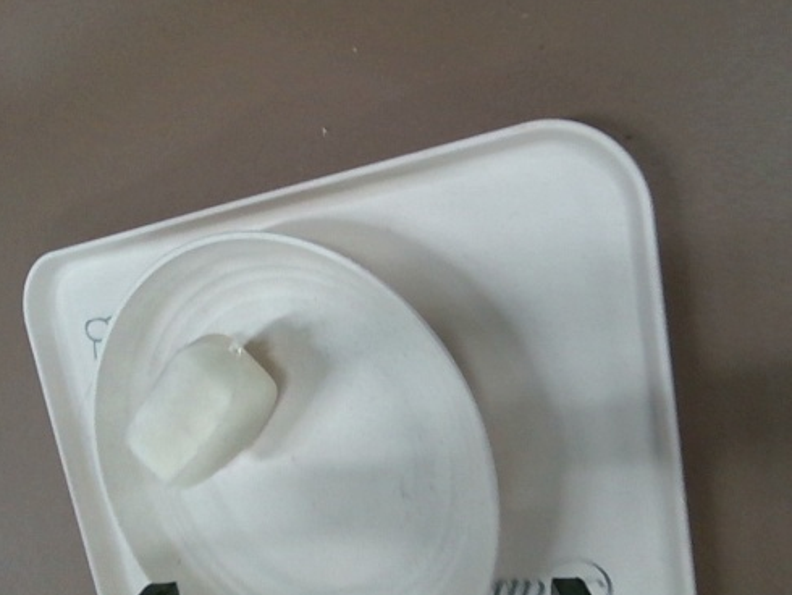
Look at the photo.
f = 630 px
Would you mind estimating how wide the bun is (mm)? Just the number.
61
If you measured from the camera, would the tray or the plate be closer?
tray
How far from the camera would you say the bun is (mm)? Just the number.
245
